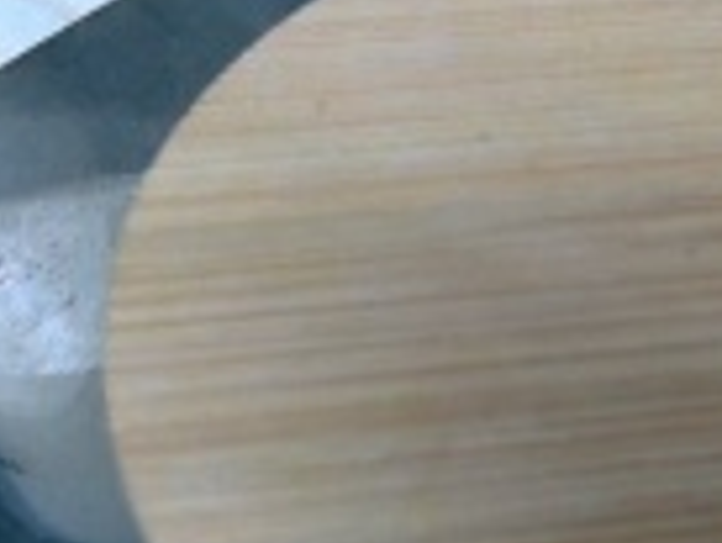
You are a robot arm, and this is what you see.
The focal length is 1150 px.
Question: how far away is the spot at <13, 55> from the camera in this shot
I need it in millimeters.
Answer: about 106 mm

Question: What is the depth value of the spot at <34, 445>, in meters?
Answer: about 0.143 m

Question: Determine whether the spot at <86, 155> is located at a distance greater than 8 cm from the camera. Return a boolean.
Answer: true

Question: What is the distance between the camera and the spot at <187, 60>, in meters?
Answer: about 0.111 m

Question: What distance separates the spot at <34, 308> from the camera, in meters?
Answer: about 0.125 m

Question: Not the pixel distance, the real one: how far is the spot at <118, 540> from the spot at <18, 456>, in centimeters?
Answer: about 1.7 cm

